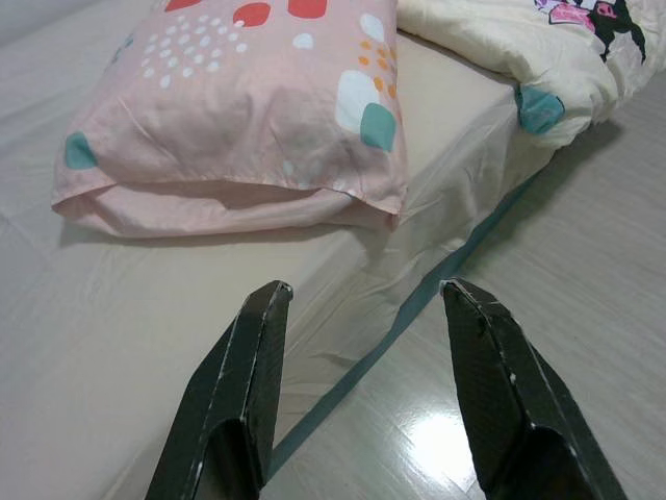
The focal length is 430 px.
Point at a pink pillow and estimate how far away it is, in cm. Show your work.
Location: (236, 117)
Opposite edges: (74, 122), (398, 106)
Apparent span = sqrt((398 - 74)**2 + (122 - 106)**2) = 324 px
Actual span ~ 35.9 cm
Depth = focal length * actual span / apparent span = 430 * 35.9 / 324 = 47.6 cm
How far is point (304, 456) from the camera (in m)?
0.799
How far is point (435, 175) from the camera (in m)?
0.540
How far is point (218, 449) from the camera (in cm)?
6.6
